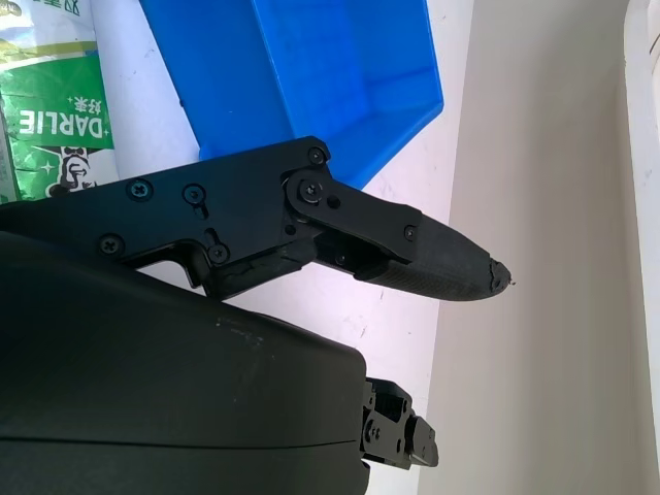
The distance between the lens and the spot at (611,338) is 41.3cm.
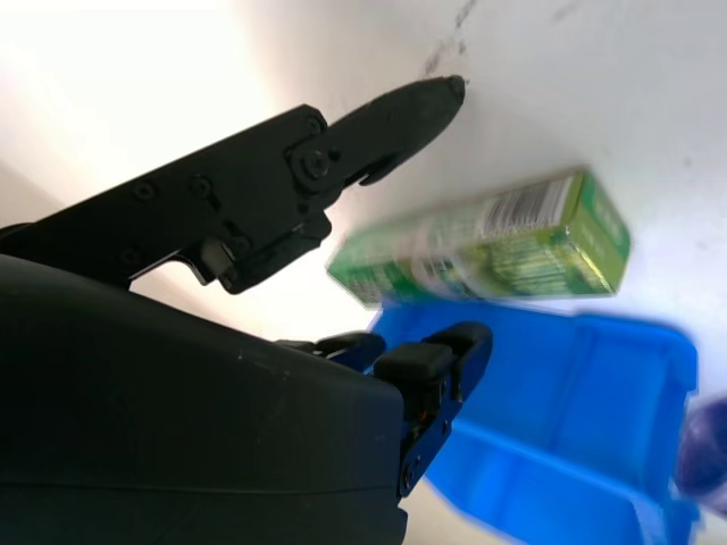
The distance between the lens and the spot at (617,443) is 15.7cm.
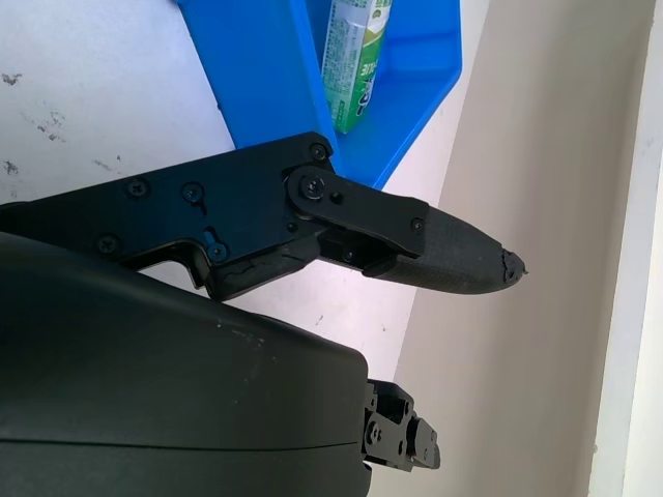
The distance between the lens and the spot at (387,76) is 36.6cm.
